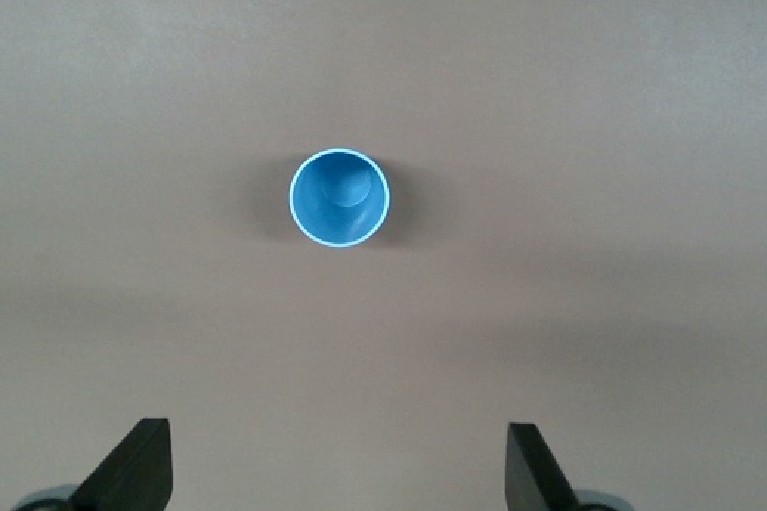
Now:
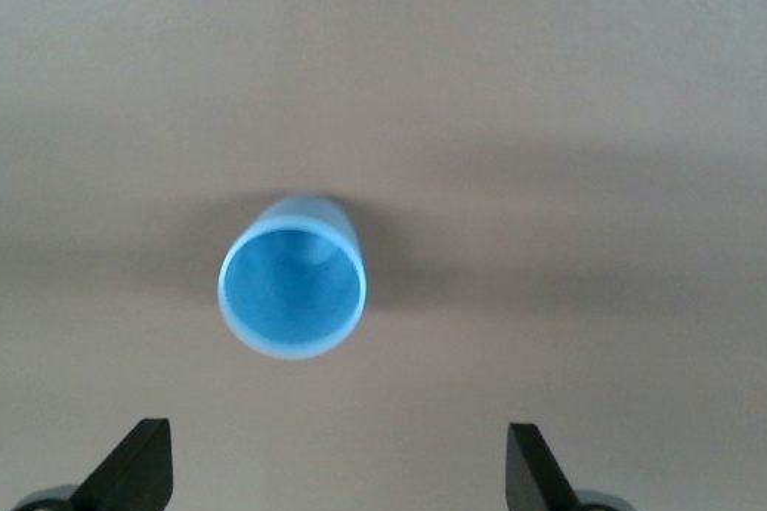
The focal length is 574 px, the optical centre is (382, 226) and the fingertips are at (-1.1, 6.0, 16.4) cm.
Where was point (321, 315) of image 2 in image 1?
[355, 227]
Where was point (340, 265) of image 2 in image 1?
[370, 202]
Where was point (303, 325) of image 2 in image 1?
[343, 233]
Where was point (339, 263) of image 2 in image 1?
[369, 198]
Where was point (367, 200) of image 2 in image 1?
[392, 156]
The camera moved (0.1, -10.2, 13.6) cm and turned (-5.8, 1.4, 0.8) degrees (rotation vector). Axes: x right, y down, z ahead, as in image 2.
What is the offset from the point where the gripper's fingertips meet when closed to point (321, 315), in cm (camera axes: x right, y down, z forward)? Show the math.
Same point in image 1: (355, 227)
Lens distortion: small
Without the rotation = (355, 227) rotated by (5.8, -1.4, -0.8) degrees = (340, 169)
Shift in y = 169 - 315 = -146 px
Pixels from centre = 169 - 226 = -57 px
Depth = (focal length × move down - pixels from centre × move ahead) / shift = (574 × (-10.2) - (-57) × 13.6) / (-146) = (-5854.8 - (-775.2)) / (-146) = -5079.6 / (-146) = 34.8 cm
Right of the camera = (x - centre x) × depth / focal length = (321 - 382) × 34.8 / 574 = -3.7 cm
Down from the camera = (y - centre y) × depth / focal length = (315 - 226) × 34.8 / 574 = 5.4 cm
From the fingertips = (right, down, depth) - fingertips = (-3.7, 5.4, 34.8) - (-1.1, 6.0, 16.4) = (-2.6, -0.6, 18.4) cm
Would closing now pinch that exact spot? no
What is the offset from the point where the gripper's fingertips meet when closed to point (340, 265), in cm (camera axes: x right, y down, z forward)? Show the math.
Same point in image 1: (370, 202)
Lens distortion: small
Without the rotation = (370, 202) rotated by (5.8, -1.4, -0.8) degrees = (355, 144)
Shift in y = 144 - 265 = -121 px
Pixels from centre = 144 - 226 = -82 px
Depth = (focal length × move down - pixels from centre × move ahead) / shift = (574 × (-10.2) - (-82) × 13.6) / (-121) = (-5854.8 - (-1115.2)) / (-121) = -4739.6 / (-121) = 39.2 cm
Right of the camera = (x - centre x) × depth / focal length = (340 - 382) × 39.2 / 574 = -2.9 cm
Down from the camera = (y - centre y) × depth / focal length = (265 - 226) × 39.2 / 574 = 2.7 cm
From the fingertips = (right, down, depth) - fingertips = (-2.9, 2.7, 39.2) - (-1.1, 6.0, 16.4) = (-1.8, -3.3, 22.8) cm
Would closing now pinch that exact spot? no
